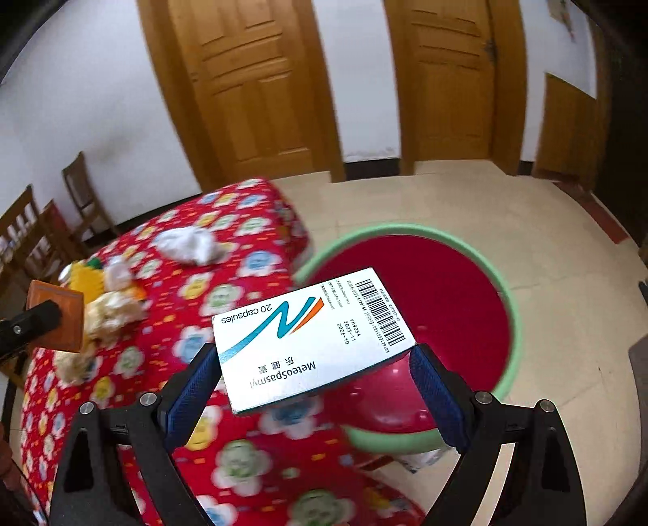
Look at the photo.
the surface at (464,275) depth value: 261 mm
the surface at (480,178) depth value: 1334 mm
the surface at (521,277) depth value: 790 mm
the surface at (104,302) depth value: 183 mm
